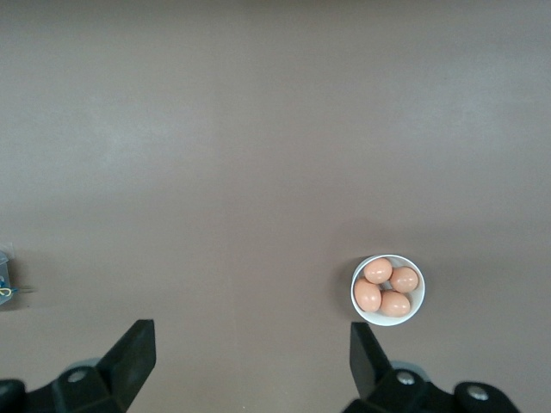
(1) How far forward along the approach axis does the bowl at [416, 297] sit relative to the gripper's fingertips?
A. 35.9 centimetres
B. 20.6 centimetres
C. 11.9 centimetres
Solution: A. 35.9 centimetres
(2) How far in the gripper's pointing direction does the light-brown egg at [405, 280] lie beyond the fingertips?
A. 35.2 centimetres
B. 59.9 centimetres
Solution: A. 35.2 centimetres
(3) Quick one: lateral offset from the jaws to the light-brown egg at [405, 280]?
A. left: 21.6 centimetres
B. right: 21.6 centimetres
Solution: B. right: 21.6 centimetres
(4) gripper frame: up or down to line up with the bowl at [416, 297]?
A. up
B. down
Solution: B. down
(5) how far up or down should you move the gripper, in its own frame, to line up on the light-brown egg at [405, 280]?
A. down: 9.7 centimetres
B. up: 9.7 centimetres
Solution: A. down: 9.7 centimetres
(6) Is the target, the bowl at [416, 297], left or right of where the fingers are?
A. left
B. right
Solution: B. right
